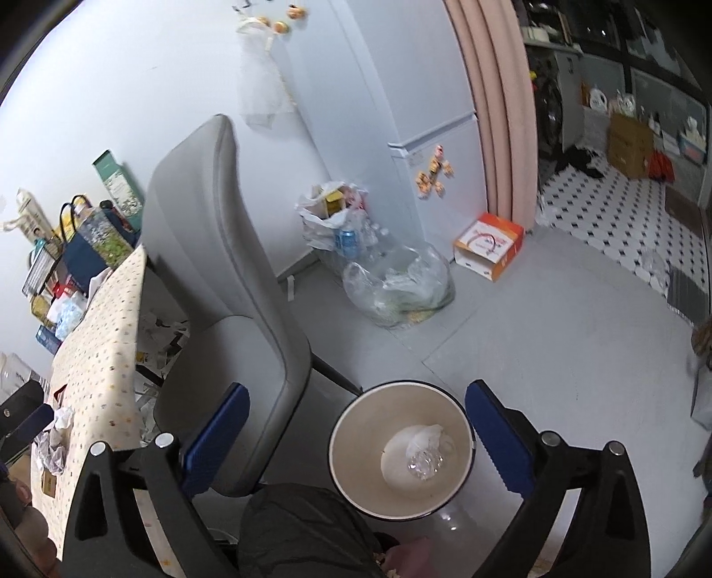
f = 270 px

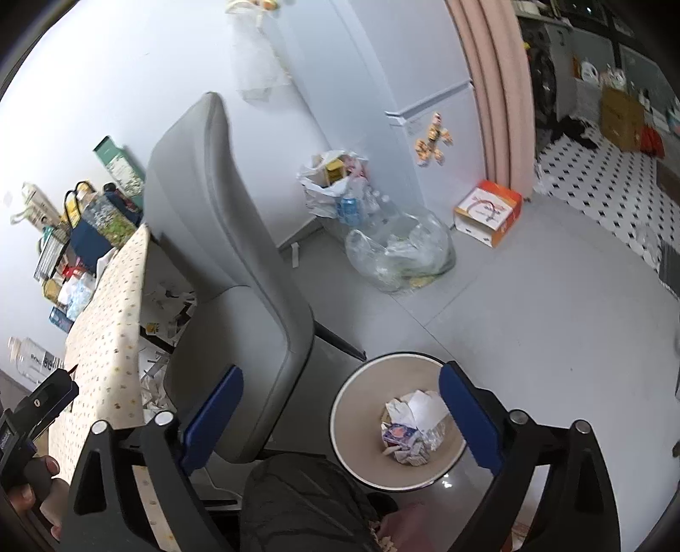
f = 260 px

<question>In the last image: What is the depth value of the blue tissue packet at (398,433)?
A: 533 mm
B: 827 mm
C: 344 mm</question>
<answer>A</answer>
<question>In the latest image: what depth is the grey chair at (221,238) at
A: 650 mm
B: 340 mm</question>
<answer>B</answer>
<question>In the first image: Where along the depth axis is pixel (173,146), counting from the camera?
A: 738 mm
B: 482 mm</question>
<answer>A</answer>
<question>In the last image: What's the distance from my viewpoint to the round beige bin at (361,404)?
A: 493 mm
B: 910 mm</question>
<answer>A</answer>
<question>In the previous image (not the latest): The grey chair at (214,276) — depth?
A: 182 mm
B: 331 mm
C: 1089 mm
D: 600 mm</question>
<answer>D</answer>
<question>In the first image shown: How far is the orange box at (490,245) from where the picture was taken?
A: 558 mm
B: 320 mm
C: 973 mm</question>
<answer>C</answer>
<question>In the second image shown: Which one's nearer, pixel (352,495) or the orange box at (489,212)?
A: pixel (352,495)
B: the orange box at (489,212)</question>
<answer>A</answer>
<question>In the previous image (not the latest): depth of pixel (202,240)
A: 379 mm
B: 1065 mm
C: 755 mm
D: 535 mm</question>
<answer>D</answer>
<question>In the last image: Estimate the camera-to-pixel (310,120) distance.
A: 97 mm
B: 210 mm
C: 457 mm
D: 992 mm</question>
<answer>D</answer>
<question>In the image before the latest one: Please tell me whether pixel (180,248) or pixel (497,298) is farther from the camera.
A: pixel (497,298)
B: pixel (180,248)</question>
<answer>A</answer>
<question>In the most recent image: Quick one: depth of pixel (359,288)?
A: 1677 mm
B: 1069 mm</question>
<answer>B</answer>
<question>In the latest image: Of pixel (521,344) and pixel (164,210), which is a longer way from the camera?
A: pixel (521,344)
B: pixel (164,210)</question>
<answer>A</answer>
